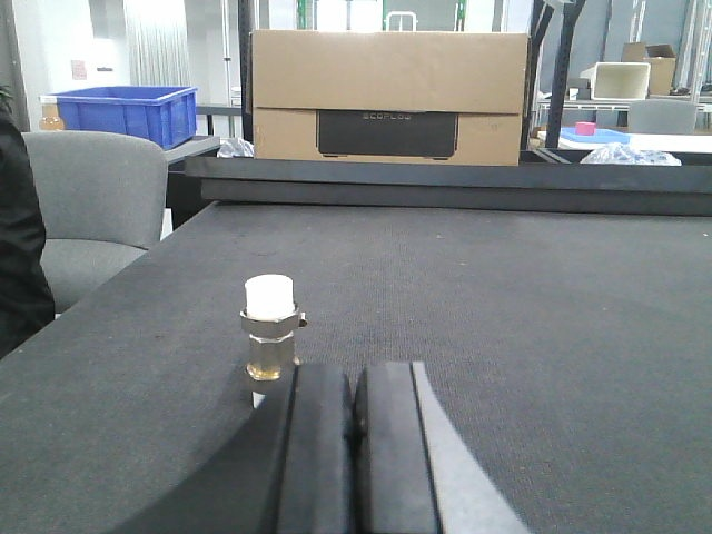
**Question:** How far away does the grey chair at x=95, y=210 sit from the point where this was shot, in cm?
**Answer:** 107.1

**Question:** For this image, determine the depth of the cardboard box at x=388, y=95. Report lengths in cm.
**Answer:** 87.3

**Question:** Which is nearer in depth, the blue crate at x=121, y=110 or the valve at x=273, y=329?
**Answer:** valve

**Question:** How far away from the viewer does point x=571, y=332 sit, in cm?
**Answer:** 49.8

**Question:** Find the depth of point x=164, y=196. Report lengths in cm.
**Answer:** 106.4

**Question:** please estimate depth for point x=515, y=80
Report lengths in cm.
**Answer:** 86.4

**Question:** which of point x=29, y=431 and point x=120, y=226 does the camera see from farther away
**Answer:** point x=120, y=226

